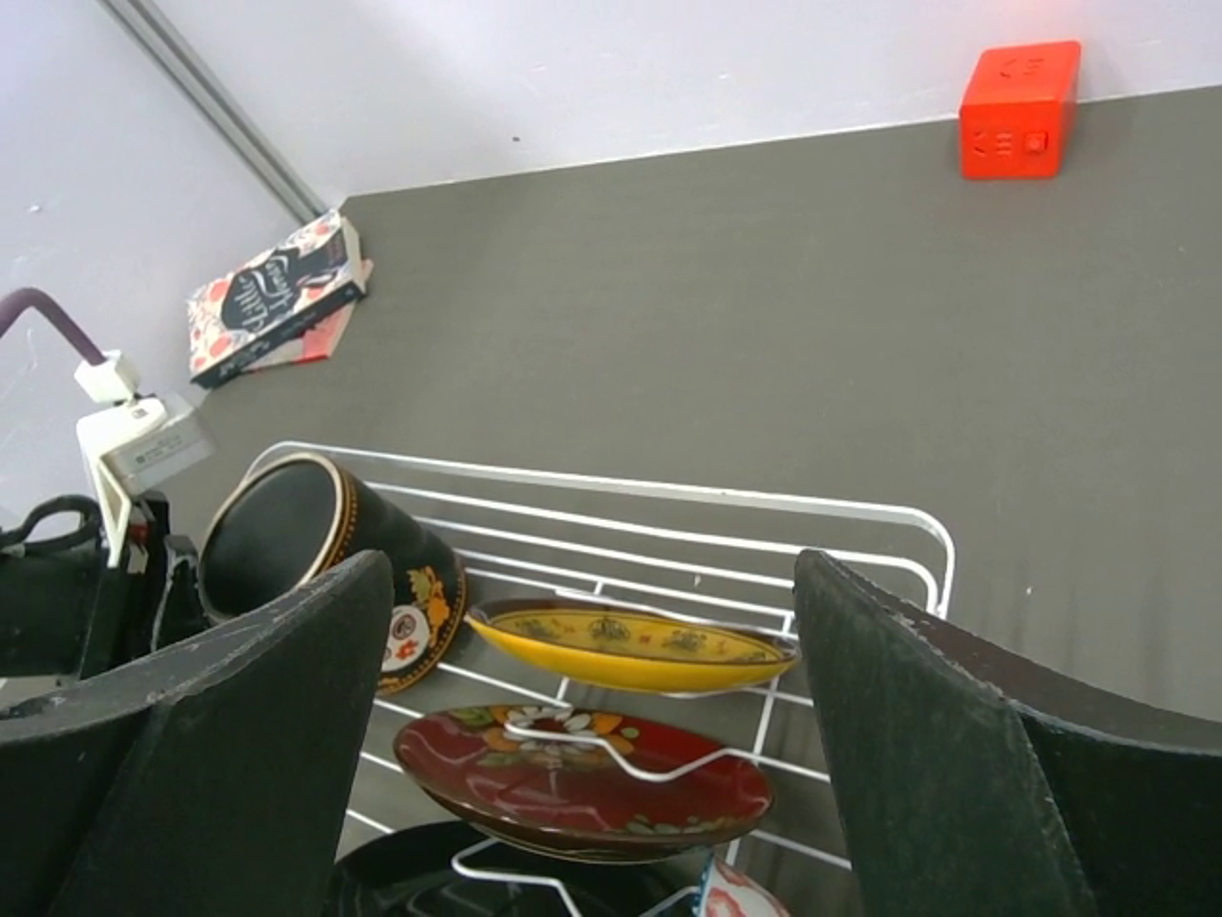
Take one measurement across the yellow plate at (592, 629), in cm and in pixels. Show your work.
Physical size ≈ 12.8 cm
Edge pixels: (472, 623), (775, 675)
Apparent size = √((775 − 472)² + (675 − 623)²) = 307 px
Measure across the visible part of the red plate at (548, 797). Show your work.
Physical size ≈ 14.1 cm
Edge pixels: (400, 761), (768, 807)
Apparent size = √((768 − 400)² + (807 − 761)²) = 371 px
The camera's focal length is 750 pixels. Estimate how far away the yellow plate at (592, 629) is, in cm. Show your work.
Distance = focal length × physical size ÷ apparent size = 750 × 12.8 ÷ 307 = 31.3 cm
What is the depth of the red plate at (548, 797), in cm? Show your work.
Distance = focal length × physical size ÷ apparent size = 750 × 14.1 ÷ 371 = 28.5 cm
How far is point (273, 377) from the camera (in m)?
0.734
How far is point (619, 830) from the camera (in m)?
0.252
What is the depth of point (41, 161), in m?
0.693
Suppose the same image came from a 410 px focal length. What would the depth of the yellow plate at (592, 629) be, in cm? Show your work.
Distance = focal length × physical size ÷ apparent size = 410 × 12.8 ÷ 307 = 17.1 cm
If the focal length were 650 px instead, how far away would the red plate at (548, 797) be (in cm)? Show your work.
Distance = focal length × physical size ÷ apparent size = 650 × 14.1 ÷ 371 = 24.7 cm
